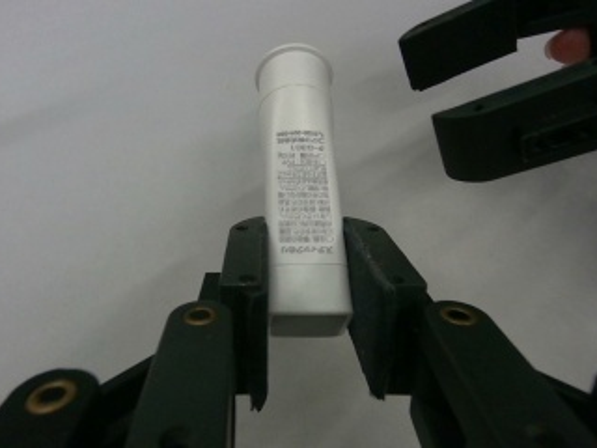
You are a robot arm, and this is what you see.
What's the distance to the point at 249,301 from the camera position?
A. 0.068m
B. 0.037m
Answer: A. 0.068m
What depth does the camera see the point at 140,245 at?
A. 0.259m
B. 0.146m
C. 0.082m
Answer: B. 0.146m
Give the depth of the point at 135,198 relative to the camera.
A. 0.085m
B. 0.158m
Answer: B. 0.158m
